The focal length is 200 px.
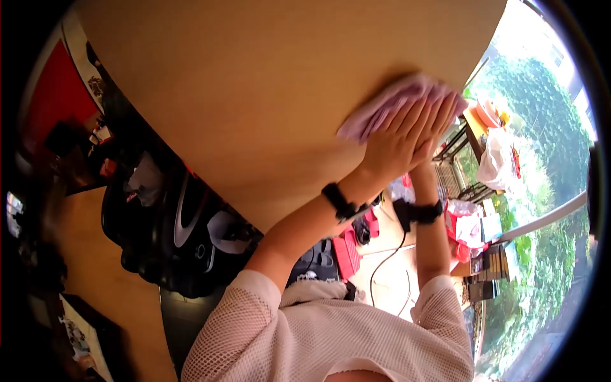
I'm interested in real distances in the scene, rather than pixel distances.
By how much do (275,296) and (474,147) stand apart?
60.98 inches

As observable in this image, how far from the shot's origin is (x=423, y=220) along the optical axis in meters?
0.314

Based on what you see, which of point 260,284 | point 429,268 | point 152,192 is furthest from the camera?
point 152,192

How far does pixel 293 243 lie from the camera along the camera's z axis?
0.302 m

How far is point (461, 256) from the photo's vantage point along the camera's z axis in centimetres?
102.7

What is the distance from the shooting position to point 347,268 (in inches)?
51.78

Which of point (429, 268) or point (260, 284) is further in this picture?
point (429, 268)

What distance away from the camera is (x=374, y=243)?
138.4cm

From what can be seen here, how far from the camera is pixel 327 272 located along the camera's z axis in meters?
1.302

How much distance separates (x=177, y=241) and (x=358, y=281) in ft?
4.103

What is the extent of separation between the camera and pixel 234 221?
136.2cm

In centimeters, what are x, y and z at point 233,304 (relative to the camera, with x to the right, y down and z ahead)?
(-8.7, 13.8, 19.8)

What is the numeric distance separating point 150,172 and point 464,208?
2144mm

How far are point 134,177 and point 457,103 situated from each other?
129.4 cm

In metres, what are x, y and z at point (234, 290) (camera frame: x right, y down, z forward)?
(-0.093, 0.130, 0.221)

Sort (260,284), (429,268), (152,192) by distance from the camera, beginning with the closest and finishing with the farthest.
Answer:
1. (260,284)
2. (429,268)
3. (152,192)

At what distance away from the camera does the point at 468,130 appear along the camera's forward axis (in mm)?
981

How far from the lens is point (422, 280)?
1.005ft

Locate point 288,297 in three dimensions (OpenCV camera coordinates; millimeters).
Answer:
(-39, 257, 425)

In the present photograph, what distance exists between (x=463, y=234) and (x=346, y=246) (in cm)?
90.6

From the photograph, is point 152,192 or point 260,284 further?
point 152,192

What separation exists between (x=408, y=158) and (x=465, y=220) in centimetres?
123.8
